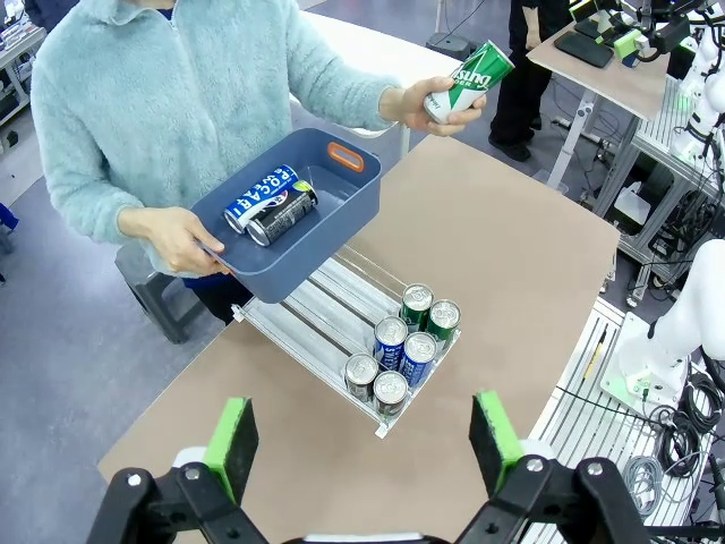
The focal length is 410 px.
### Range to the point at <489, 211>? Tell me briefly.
Approximately 0.953 meters.

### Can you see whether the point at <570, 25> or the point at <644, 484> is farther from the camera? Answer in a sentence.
My answer is the point at <570, 25>.

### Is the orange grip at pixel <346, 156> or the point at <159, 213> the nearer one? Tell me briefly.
The point at <159, 213>, by the look of it.

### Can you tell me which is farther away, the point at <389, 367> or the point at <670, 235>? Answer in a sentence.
The more distant is the point at <670, 235>.

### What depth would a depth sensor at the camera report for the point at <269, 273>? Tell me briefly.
Close to 0.547 meters.

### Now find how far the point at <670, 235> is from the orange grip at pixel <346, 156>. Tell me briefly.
Just about 1.975 meters.

